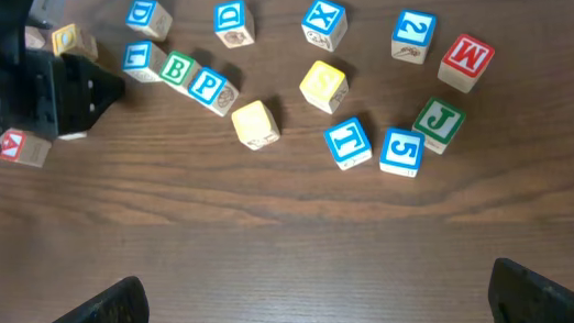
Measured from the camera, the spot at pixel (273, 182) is thirteen inches away.
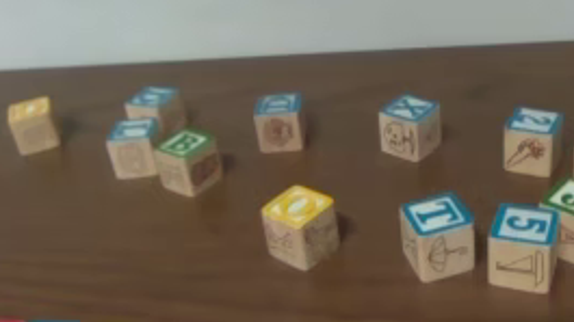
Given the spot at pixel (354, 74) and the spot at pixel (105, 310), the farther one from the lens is the spot at pixel (354, 74).
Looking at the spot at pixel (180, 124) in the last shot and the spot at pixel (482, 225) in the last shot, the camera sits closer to the spot at pixel (482, 225) in the last shot.
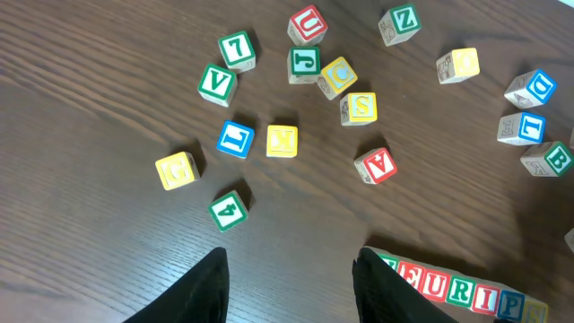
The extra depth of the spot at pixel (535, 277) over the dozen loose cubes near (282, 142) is two inches.
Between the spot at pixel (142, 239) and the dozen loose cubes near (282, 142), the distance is seven inches.
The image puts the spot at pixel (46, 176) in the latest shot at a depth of twelve inches.
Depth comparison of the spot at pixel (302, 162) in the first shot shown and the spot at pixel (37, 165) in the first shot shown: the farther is the spot at pixel (37, 165) in the first shot shown.
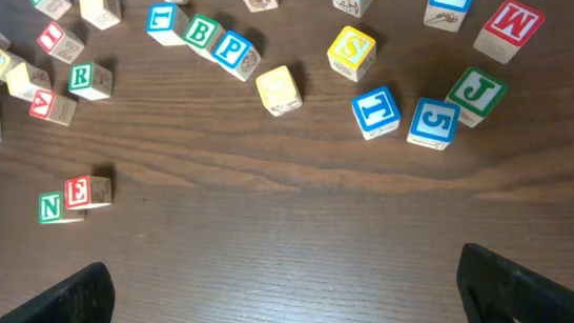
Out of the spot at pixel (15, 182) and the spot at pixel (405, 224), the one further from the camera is the spot at pixel (15, 182).
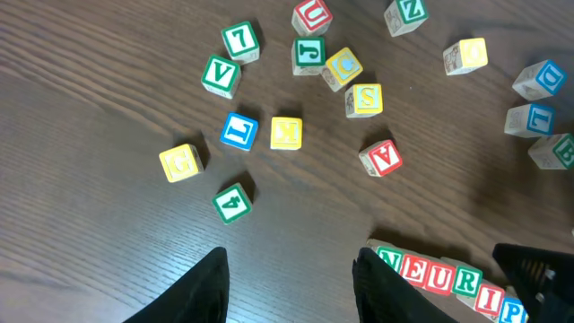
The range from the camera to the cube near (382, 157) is twelve inches.
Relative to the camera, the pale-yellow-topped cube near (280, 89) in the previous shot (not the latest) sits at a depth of twelve inches.
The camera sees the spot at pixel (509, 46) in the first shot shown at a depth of twelve inches.
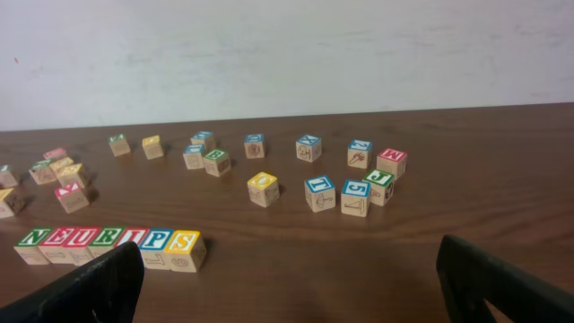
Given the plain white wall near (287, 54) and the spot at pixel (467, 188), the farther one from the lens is the plain white wall near (287, 54).
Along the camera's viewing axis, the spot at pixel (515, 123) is twenty inches out.
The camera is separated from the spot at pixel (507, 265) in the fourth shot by three inches.
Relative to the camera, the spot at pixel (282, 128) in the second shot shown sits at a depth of nineteen inches.
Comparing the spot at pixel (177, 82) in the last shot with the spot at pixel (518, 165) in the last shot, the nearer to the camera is the spot at pixel (518, 165) in the last shot.
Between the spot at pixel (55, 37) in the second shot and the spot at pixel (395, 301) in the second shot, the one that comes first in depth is the spot at pixel (395, 301) in the second shot.
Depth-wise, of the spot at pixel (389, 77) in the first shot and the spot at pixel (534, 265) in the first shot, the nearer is the spot at pixel (534, 265) in the first shot.
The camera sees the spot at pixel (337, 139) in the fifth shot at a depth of thirteen inches.
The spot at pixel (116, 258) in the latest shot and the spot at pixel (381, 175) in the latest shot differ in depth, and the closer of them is the spot at pixel (116, 258) in the latest shot.
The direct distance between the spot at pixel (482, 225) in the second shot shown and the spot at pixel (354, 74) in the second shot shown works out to nine inches.
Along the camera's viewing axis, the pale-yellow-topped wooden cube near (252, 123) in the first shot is twelve inches out.
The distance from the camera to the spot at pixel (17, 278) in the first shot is fifteen inches.
